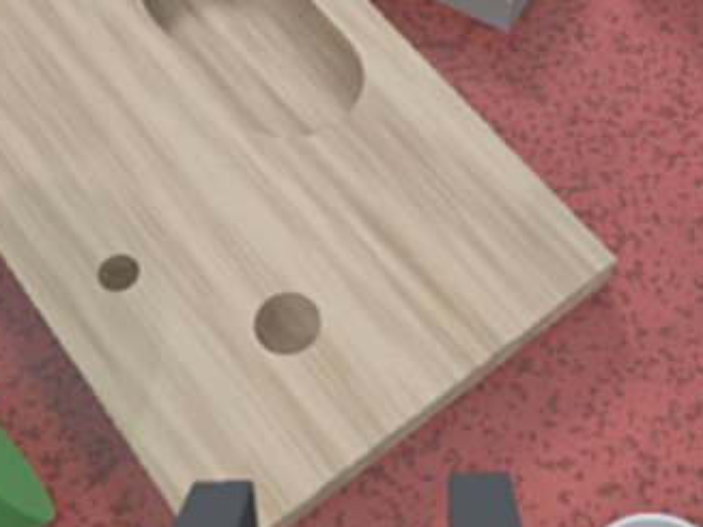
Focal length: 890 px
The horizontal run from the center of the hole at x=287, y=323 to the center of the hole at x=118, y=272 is 4.5 centimeters.
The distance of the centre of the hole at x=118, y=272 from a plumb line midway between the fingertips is 10.0 centimeters.
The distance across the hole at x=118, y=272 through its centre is 1.0 centimeters.
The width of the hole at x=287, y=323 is 1.6 centimeters.
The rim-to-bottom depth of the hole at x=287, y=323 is 0.8 centimeters.
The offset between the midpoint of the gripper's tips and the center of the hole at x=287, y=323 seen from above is 6.6 centimeters.
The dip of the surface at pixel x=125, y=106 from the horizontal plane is 0 degrees.
